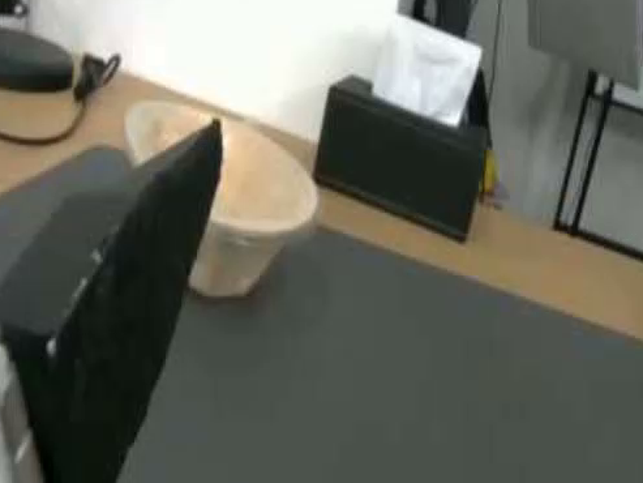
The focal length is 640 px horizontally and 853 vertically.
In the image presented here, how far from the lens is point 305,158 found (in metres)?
0.844

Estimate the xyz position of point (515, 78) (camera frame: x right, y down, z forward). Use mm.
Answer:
(963, -604, 3022)

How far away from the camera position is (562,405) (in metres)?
0.493

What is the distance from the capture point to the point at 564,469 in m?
0.427

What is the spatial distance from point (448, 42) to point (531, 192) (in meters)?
2.524

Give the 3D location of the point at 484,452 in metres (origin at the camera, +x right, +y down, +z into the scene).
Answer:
(0.109, 0.106, 0.424)

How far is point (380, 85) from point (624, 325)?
363mm

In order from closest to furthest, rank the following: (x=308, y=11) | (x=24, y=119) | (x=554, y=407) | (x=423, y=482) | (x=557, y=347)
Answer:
1. (x=423, y=482)
2. (x=554, y=407)
3. (x=557, y=347)
4. (x=24, y=119)
5. (x=308, y=11)

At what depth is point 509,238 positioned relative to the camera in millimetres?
803

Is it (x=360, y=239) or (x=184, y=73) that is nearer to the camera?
(x=360, y=239)

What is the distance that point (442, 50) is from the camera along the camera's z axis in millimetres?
783

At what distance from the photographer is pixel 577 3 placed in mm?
1896

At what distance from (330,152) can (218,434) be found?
16.45 inches

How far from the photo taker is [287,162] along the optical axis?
566 mm

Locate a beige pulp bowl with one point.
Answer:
[240, 200]

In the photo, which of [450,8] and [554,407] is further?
[450,8]

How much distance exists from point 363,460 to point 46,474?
1.044 ft

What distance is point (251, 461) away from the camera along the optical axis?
370 mm
